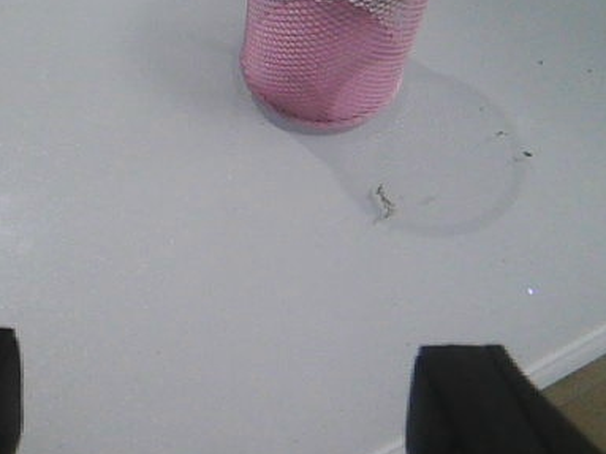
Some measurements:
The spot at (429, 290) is 0.0 cm above the tabletop.
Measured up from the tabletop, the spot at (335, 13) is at 8.1 cm.
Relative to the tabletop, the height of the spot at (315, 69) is 4.2 cm.
